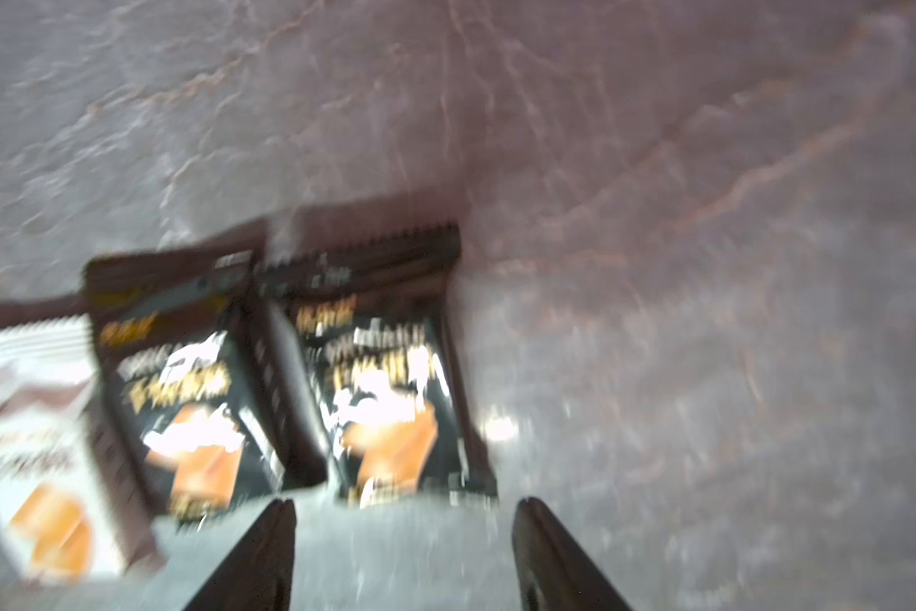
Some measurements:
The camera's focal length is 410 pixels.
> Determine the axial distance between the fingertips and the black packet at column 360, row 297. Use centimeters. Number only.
3.6
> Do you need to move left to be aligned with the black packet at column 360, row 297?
Yes
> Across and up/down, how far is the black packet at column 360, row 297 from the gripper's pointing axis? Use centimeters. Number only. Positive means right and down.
-1.1, -3.8
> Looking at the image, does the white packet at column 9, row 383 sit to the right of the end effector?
No
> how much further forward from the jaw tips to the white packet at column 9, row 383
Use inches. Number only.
1.4
